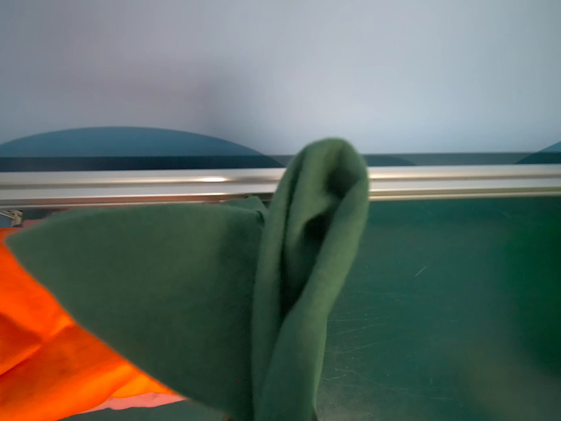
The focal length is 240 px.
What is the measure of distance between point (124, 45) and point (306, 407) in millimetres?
262

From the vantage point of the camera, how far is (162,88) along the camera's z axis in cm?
23.0

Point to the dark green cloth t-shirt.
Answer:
[173, 291]

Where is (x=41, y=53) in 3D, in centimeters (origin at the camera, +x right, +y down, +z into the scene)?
(-20.3, -12.4, 19.3)

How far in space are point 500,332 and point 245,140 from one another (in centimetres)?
43.2

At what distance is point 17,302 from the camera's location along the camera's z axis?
0.664ft

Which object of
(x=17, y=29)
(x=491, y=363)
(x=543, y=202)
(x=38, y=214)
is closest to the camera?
(x=17, y=29)

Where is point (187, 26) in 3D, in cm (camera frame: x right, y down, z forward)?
(-7.5, -13.7, 18.8)

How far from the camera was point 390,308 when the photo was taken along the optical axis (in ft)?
1.10

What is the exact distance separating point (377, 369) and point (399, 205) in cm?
22.2

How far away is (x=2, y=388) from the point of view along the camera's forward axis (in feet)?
0.61

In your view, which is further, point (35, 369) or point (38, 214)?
point (38, 214)

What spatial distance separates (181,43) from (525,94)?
35.4 cm

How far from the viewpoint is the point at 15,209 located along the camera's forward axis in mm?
272

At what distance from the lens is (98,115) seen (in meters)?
0.25

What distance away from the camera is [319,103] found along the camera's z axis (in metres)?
0.26

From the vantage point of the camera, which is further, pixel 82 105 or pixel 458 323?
pixel 458 323

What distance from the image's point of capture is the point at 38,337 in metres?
0.20
